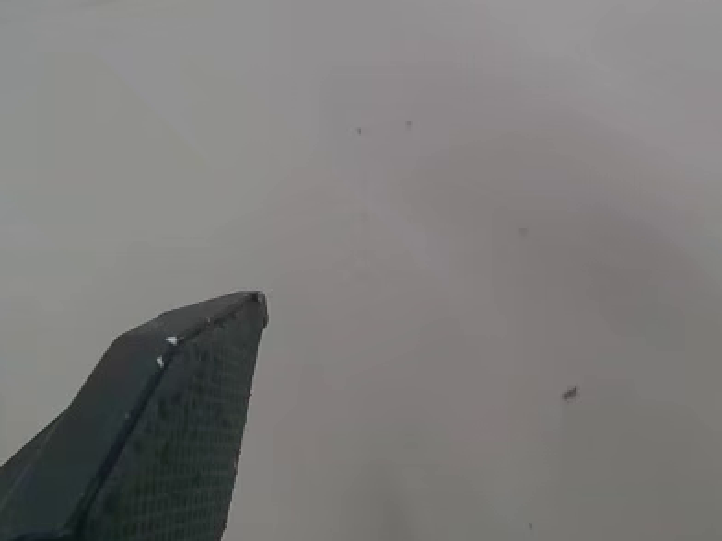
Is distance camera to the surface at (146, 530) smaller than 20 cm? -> Yep
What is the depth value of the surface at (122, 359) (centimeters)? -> 7.6 cm
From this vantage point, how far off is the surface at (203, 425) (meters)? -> 0.083 m
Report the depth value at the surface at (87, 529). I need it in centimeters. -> 6.1 cm
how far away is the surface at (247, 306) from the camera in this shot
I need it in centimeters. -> 10.2 cm
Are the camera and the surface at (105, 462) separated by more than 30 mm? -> Yep
